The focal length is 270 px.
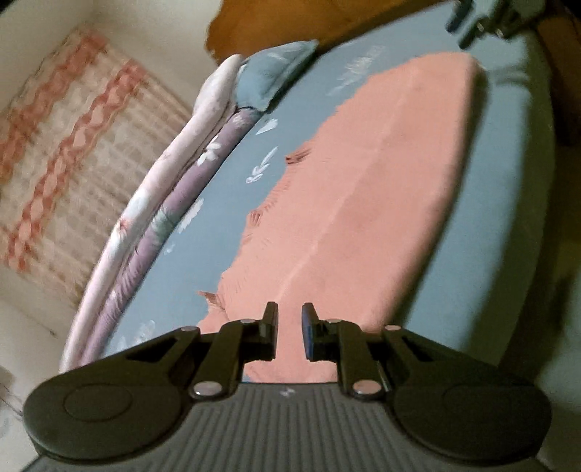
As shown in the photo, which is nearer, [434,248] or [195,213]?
[434,248]

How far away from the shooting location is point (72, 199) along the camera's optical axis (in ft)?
6.13

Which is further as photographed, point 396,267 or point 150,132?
point 150,132

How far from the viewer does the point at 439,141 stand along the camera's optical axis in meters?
0.23

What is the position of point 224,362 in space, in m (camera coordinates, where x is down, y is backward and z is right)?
(0.035, -0.072, -0.018)

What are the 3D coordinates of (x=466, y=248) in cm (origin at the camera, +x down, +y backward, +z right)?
(0.3, -17.2, 13.6)

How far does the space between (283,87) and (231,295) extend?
920 millimetres

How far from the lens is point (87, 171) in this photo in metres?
1.91

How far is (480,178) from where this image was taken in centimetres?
18.8

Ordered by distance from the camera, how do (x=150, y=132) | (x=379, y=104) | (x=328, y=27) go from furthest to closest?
(x=150, y=132)
(x=328, y=27)
(x=379, y=104)

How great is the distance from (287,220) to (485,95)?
0.31 m

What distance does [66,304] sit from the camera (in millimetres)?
1946

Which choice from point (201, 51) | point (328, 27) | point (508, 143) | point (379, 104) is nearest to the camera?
point (508, 143)

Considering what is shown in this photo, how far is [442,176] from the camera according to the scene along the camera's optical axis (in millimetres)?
207

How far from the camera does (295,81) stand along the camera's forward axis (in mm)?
979

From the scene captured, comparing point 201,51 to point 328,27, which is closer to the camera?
point 328,27

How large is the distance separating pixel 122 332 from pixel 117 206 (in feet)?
5.90

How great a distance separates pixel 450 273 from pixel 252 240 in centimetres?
28.1

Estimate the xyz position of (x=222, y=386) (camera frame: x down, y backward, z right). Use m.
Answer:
(0.036, -0.060, -0.016)

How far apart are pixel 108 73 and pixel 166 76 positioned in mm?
625

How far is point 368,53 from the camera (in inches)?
23.32

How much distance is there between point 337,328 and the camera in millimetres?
100

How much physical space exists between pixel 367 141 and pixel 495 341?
276mm
